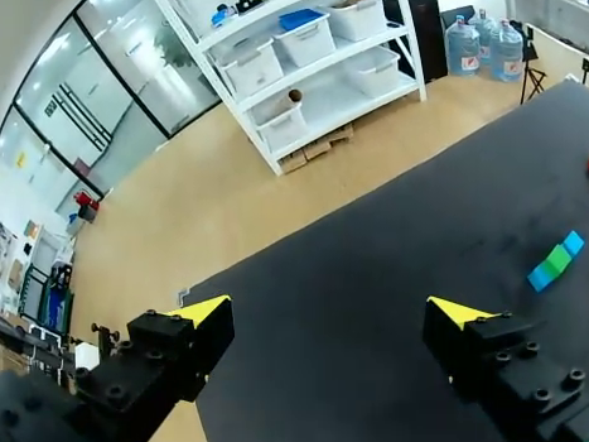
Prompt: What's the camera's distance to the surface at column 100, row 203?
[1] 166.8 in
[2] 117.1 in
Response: 2

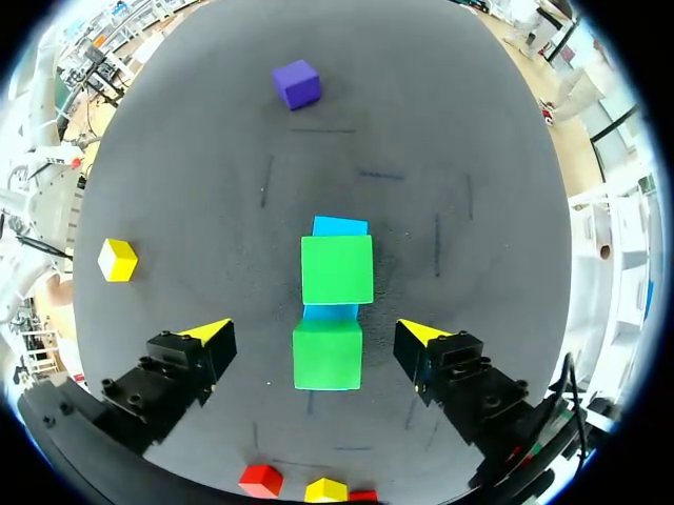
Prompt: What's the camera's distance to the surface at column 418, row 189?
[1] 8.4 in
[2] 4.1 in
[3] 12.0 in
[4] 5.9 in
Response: 4

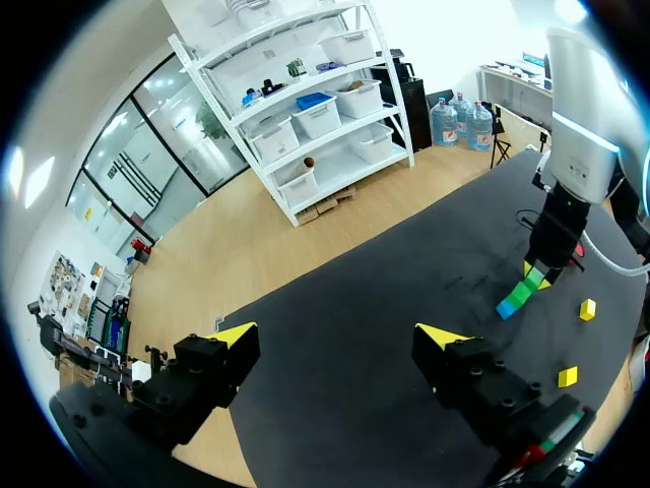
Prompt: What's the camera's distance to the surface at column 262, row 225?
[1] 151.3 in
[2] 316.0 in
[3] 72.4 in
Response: 3

